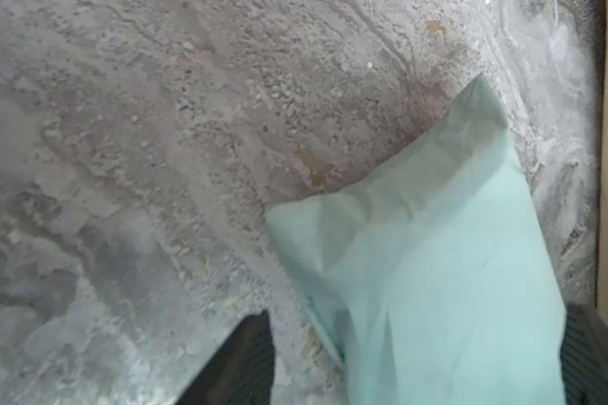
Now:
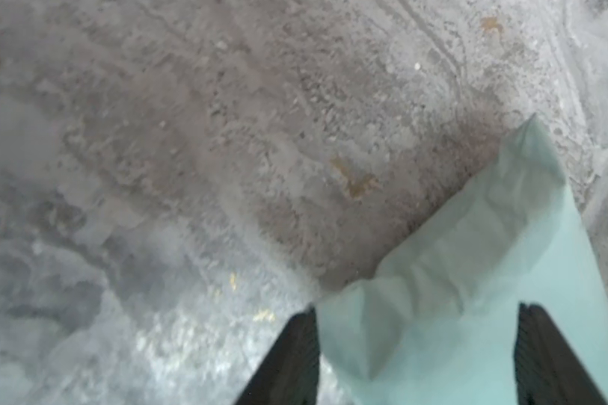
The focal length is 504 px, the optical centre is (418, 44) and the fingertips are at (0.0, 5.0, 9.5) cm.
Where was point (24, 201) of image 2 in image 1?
[2, 192]
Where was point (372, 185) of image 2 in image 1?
[332, 175]
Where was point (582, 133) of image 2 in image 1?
[525, 125]
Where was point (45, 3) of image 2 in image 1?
[24, 7]
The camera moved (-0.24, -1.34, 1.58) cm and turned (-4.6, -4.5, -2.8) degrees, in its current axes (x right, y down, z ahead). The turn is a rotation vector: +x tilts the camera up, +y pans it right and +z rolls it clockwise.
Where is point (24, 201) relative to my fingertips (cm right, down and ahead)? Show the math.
Same point in image 1: (2, 192)
Lens distortion: small
Without the rotation = (2, 192) rotated by (4.6, 4.5, 2.8) degrees = (66, 124)
Parallax in y = 124 - 201 = -77 px
Pixels from centre = 124 - 44 = 80 px
Depth = (focal length * move down - pixels from centre * move ahead) / parallax = (504 * (-1.34) - 80 * 1.58) / (-77) = (-675.36 - 126.4) / (-77) = -801.76 / (-77) = 10.4 cm
Right of the camera: about -8.1 cm
Down from the camera: about 3.0 cm
Offset = (right, down, depth) - fingertips = (-8.1, 3.0, 10.4) - (0.0, 5.0, 9.5) = (-8.1, -2.0, 0.9) cm
Between the fingers? no
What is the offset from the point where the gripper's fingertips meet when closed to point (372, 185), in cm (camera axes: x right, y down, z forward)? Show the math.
Same point in image 1: (332, 175)
Lens distortion: small
Without the rotation = (332, 175) rotated by (4.6, 4.5, 2.8) degrees = (368, 128)
Parallax in y = 128 - 185 = -57 px
Pixels from centre = 128 - 44 = 84 px
Depth = (focal length * move down - pixels from centre * move ahead) / parallax = (504 * (-1.34) - 84 * 1.58) / (-57) = (-675.36 - 132.72) / (-57) = -808.08 / (-57) = 14.2 cm
Right of the camera: about -1.3 cm
Down from the camera: about 3.7 cm
Offset = (right, down, depth) - fingertips = (-1.3, 3.7, 14.2) - (0.0, 5.0, 9.5) = (-1.3, -1.3, 4.7) cm
Between the fingers? no
